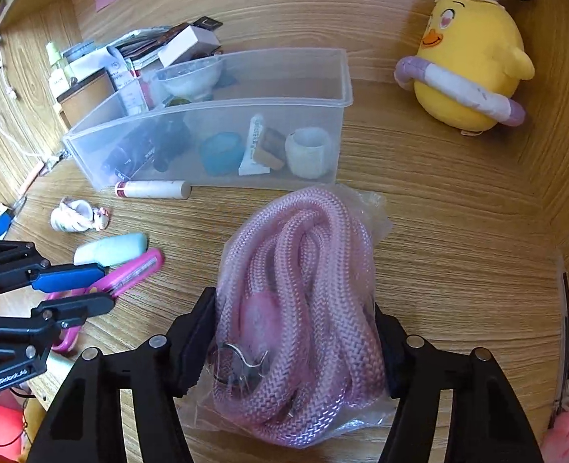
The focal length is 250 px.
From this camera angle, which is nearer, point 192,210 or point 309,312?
point 309,312

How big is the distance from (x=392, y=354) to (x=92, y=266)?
183 mm

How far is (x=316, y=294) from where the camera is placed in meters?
0.090

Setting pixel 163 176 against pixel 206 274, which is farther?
pixel 163 176

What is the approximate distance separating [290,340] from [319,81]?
255 mm

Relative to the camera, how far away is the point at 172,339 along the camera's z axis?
74 millimetres

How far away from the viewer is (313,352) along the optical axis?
0.079 m

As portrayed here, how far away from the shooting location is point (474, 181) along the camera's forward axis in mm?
169

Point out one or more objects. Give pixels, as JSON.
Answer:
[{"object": "clear plastic bin", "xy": [337, 86]}, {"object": "bagged pink rope", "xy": [301, 306]}, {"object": "yellow chick plush", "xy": [469, 58]}]

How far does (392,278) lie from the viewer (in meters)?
0.129

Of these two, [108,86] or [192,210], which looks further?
[108,86]

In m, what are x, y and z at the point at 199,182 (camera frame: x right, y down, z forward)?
(-0.067, -0.039, 0.185)

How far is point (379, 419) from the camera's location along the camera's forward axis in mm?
81

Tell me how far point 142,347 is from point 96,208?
19.1 cm

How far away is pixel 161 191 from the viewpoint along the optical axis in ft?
0.590

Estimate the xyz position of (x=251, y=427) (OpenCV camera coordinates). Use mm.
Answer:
(-12, 72, 69)

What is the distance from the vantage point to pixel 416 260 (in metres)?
0.133

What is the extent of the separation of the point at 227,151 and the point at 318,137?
0.061 metres
